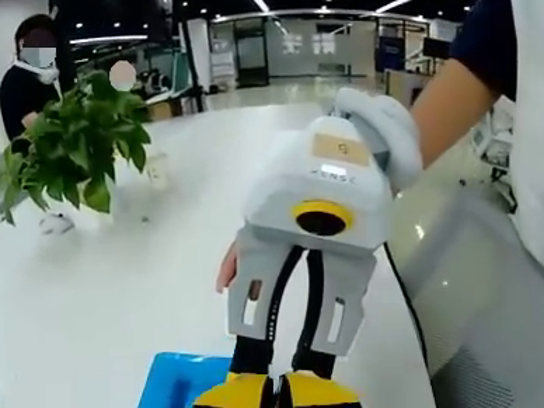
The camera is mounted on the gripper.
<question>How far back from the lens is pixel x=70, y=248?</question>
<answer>Roughly 54.3 cm.</answer>
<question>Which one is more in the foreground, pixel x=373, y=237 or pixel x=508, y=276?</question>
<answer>Pixel x=373, y=237.</answer>
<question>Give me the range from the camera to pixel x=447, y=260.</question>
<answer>Roughly 34.3 cm.</answer>
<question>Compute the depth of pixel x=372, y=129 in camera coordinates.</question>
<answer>Roughly 14.1 cm.</answer>
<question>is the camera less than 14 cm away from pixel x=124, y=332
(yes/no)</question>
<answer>No.</answer>
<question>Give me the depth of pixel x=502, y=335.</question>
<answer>Roughly 23.4 cm.</answer>
